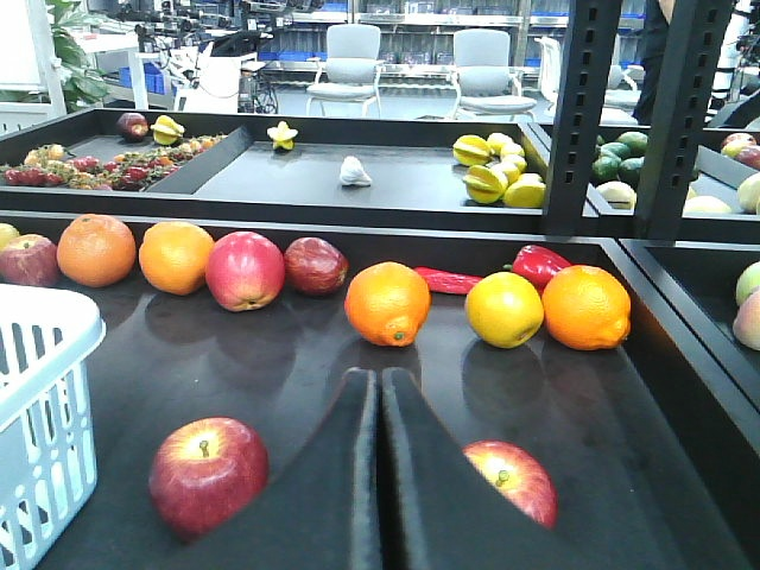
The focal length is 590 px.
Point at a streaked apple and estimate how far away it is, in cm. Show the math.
Position in the image: (246, 264)
Endpoints: (245, 230), (245, 310)
Size in pixels = 310 − 230 = 80 px
True size ≈ 9.5 cm
Depth = focal length × true size / size in pixels = 590 × 9.5 / 80 = 70.1 cm
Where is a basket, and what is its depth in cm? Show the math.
Position in the image: (51, 327)
Endpoints: (52, 289), (52, 542)
Size in pixels = 542 − 289 = 253 px
True size ≈ 17.0 cm
Depth = focal length × true size / size in pixels = 590 × 17.0 / 253 = 39.6 cm
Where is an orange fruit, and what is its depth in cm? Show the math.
Position in the image: (386, 305)
Endpoints: (368, 340), (405, 266)
Size in pixels = √((405 − 368)² + (340 − 266)²) = 83 px
True size ≈ 8.9 cm
Depth = focal length × true size / size in pixels = 590 × 8.9 / 83 = 63.3 cm
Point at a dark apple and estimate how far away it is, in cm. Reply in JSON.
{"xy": [209, 469], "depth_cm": 38.1}
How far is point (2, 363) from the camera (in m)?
0.446
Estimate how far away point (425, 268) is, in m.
0.776
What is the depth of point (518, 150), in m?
1.317
